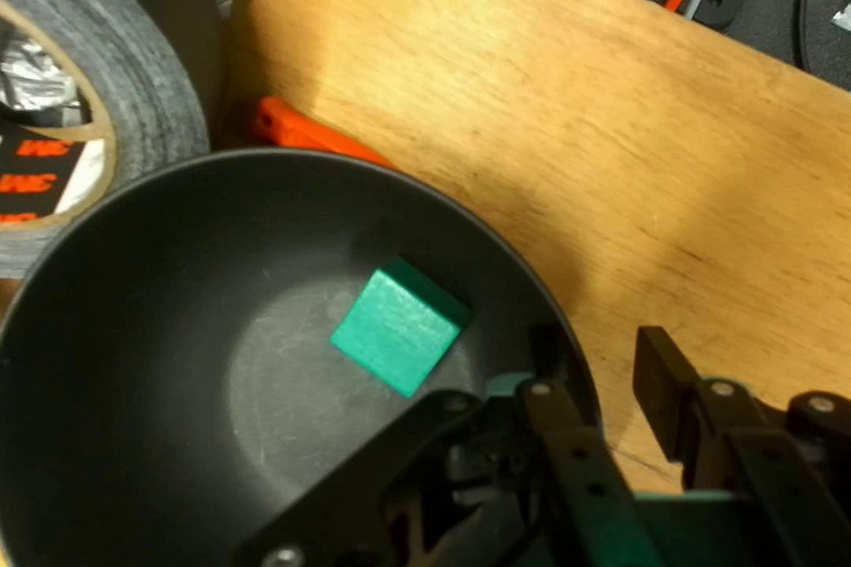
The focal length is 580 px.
If a person looks straight into the lens, is the tape roll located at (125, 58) on their left side relative to the green cube located at (396, 333)?
Answer: No
After an up-down flip of the picture, where would the tape roll sit relative to the green cube located at (396, 333): right or left?
Answer: Left
Moving your eyes downward from the top of the picture, which do you hit first: the green cube located at (396, 333) or the tape roll?
Answer: The tape roll
